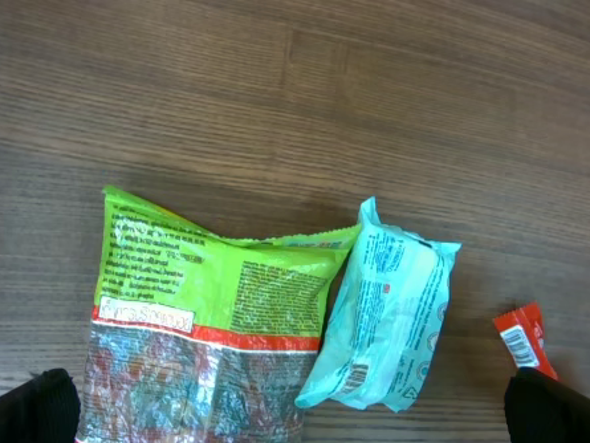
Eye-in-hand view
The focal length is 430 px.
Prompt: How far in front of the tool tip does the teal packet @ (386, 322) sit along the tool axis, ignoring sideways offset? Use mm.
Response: 133

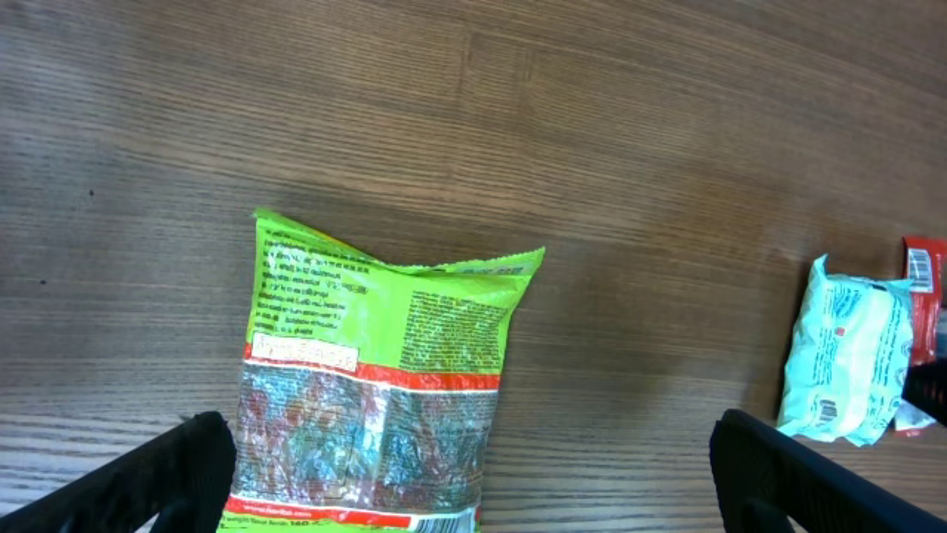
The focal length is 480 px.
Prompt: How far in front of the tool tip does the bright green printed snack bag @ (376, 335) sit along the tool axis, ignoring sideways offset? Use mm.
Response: 120

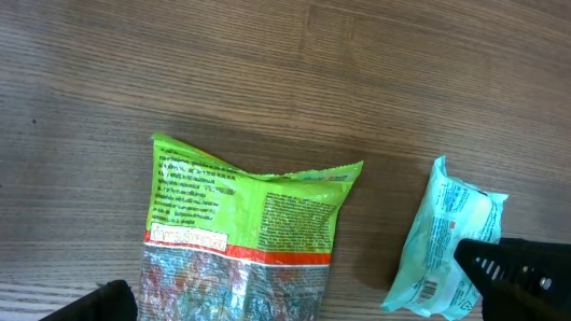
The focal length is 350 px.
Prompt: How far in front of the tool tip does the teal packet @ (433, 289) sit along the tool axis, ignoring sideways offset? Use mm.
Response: 123

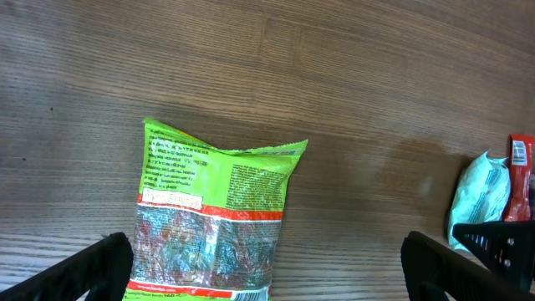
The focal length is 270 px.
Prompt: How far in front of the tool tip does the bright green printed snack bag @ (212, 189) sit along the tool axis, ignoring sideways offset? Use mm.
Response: 120

